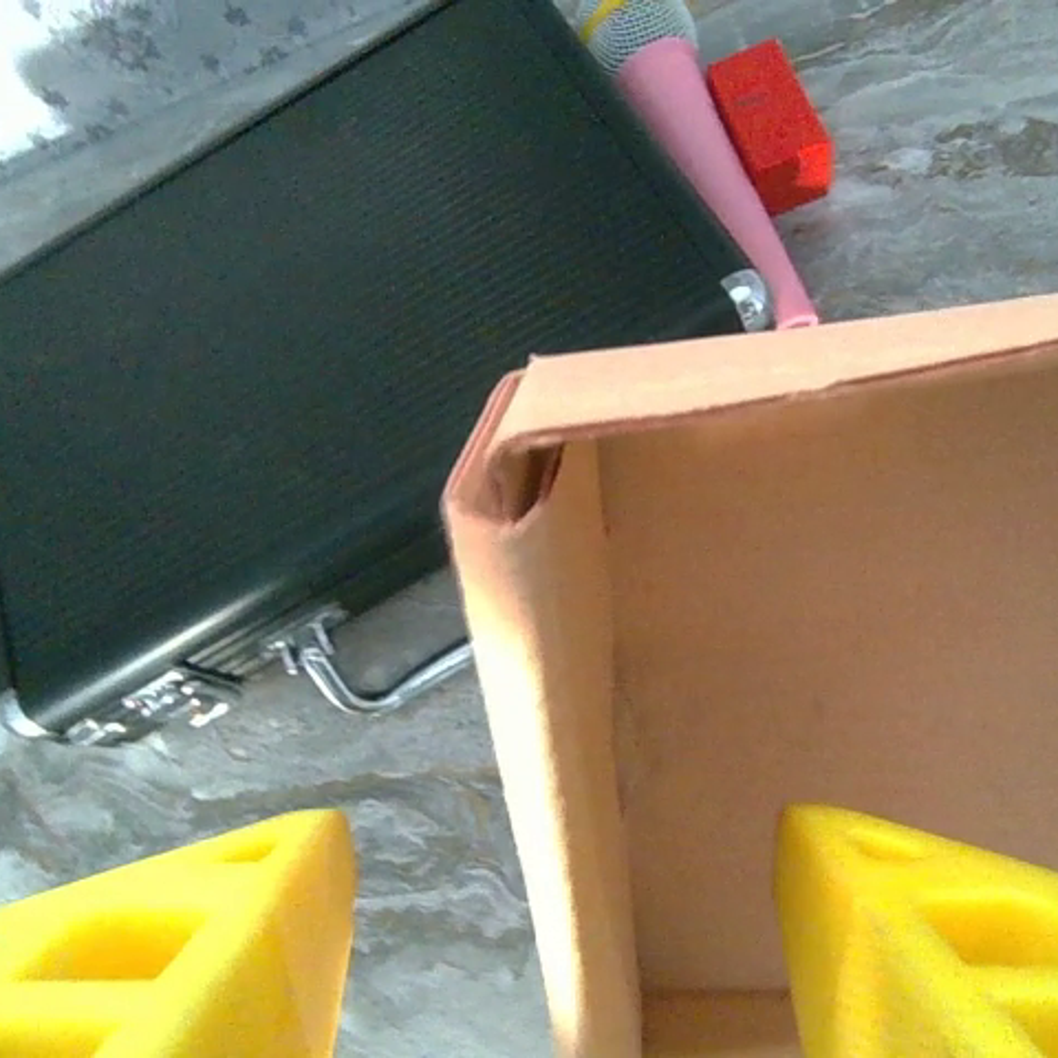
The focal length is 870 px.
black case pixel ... (292, 375)
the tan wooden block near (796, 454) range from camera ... No tan wooden block in this image.
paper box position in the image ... (891, 640)
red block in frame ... YES.
